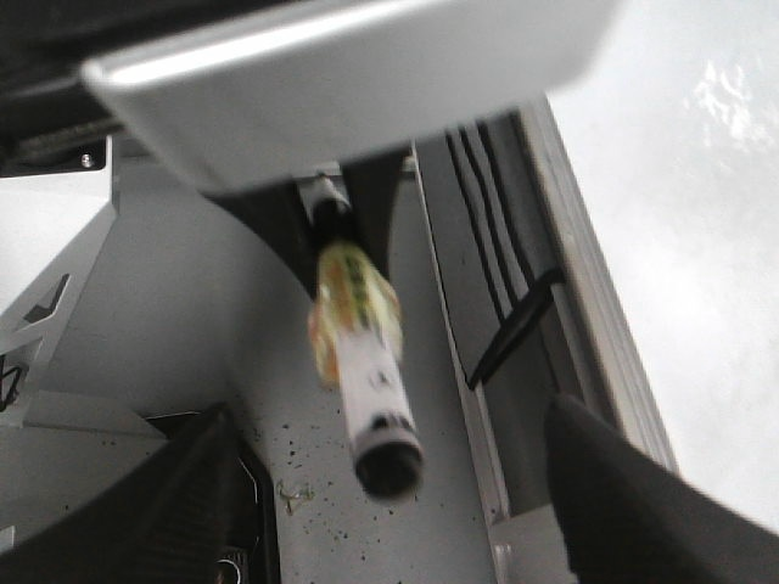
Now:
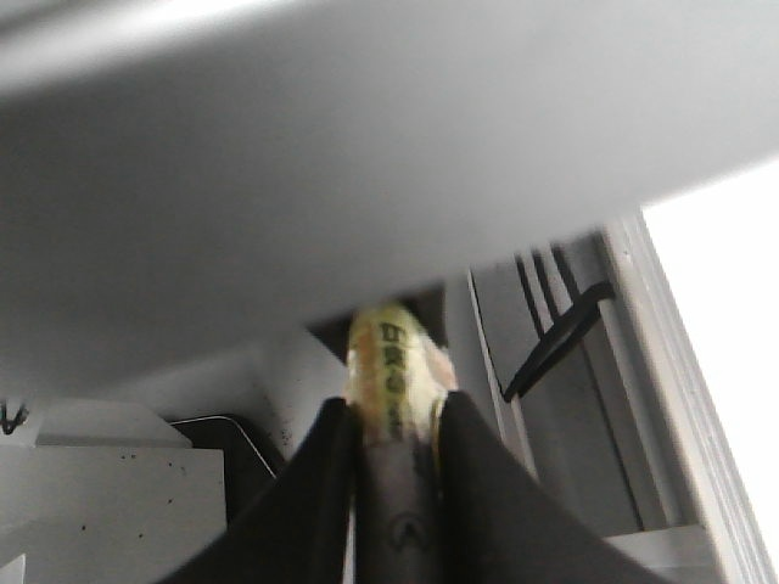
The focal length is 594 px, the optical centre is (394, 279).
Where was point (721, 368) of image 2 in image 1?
[644, 325]
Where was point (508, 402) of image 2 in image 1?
[472, 390]
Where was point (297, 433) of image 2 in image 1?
[269, 430]
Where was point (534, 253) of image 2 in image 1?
[495, 245]
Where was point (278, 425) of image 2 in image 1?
[249, 422]
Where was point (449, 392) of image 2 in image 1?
moved
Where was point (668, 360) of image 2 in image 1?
[602, 322]
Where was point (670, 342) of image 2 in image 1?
[603, 306]
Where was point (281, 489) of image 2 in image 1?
on the gripper
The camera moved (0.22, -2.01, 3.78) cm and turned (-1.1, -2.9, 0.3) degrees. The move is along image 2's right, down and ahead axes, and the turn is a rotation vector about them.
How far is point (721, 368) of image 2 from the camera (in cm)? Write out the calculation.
Match in image 1: (644, 325)
Lens distortion: small
Corrected for the turn = (644, 325) rotated by (1.1, 2.9, -0.3) degrees = (680, 313)
Disparity in y = 313 − 368 = -55 px
Pixels from centre = 313 − 279 = 34 px
Depth = (focal length × move down − pixels from centre × move ahead) / disparity = (594 × (-2.01) − 34 × 3.78) / (-55) = (-1193.94 − 128.52) / (-55) = -1322.46 / (-55) = 24.0 cm
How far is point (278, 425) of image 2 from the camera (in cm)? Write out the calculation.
Match in image 1: (249, 422)
Lens distortion: small
Corrected for the turn = (249, 422) rotated by (1.1, 2.9, -0.3) degrees = (282, 409)
Disparity in y = 409 − 425 = -16 px
Pixels from centre = 409 − 279 = 130 px
Depth = (focal length × move down − pixels from centre × move ahead) / disparity = (594 × (-2.01) − 130 × 3.78) / (-16) = (-1193.94 − 491.4) / (-16) = -1685.34 / (-16) = 105.3 cm
